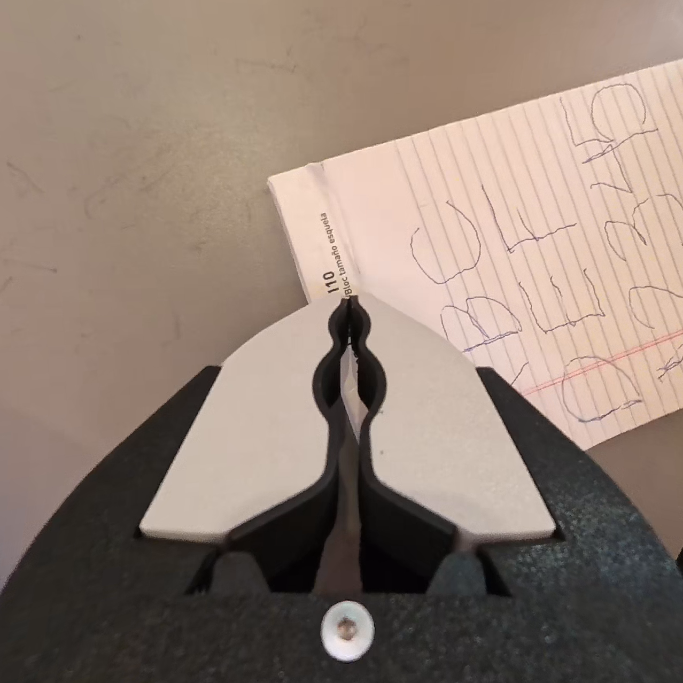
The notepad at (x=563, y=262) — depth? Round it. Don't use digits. sixteen centimetres
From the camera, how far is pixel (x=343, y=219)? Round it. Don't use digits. fifteen centimetres
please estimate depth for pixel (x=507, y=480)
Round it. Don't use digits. seven centimetres
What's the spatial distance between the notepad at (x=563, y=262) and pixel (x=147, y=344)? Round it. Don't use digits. fifteen centimetres
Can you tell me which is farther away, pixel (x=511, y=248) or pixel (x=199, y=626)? pixel (x=511, y=248)
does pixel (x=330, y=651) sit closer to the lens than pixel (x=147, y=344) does yes
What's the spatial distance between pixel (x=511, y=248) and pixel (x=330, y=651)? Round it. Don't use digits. fourteen centimetres
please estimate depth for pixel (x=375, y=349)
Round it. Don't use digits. ten centimetres
